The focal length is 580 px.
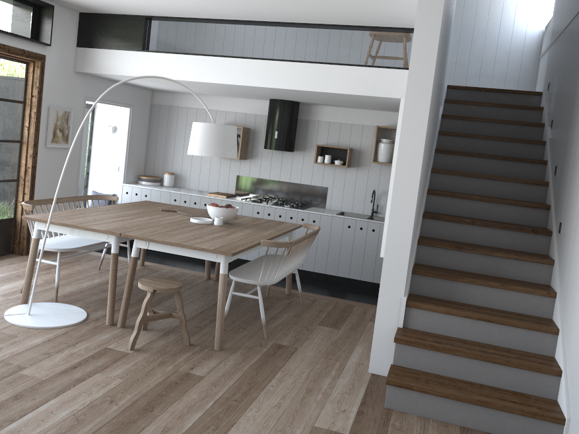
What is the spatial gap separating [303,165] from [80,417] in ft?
17.8

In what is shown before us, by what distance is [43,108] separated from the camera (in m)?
6.38

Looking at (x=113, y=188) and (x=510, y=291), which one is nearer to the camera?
(x=510, y=291)

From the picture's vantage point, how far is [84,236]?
15.2 feet

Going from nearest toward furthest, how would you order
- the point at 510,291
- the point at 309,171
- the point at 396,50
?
the point at 510,291 < the point at 396,50 < the point at 309,171

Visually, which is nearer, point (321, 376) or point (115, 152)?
point (321, 376)

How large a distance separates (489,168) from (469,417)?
8.73 feet

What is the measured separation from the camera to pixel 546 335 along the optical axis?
3997mm

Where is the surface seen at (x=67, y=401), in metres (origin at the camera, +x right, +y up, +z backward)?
(-1.25, -1.04, -3.30)

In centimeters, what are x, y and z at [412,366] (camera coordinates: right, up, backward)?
(82, -99, -398)

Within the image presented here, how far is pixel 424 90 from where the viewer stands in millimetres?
4036

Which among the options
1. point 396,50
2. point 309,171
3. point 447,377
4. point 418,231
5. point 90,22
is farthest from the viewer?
point 309,171

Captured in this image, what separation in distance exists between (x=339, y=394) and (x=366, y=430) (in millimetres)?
466

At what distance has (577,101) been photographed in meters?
4.49

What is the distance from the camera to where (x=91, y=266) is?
251 inches

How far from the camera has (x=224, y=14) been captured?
19.7 feet

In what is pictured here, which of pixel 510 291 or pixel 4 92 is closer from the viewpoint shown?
pixel 510 291

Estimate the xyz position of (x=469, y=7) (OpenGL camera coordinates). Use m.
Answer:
(2.26, 2.64, -7.33)

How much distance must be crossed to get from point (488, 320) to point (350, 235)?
11.2 ft

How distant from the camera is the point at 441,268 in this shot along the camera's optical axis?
461 centimetres

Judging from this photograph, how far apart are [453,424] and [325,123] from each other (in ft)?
16.4

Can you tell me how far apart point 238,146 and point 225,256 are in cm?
405

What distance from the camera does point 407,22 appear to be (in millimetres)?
5479
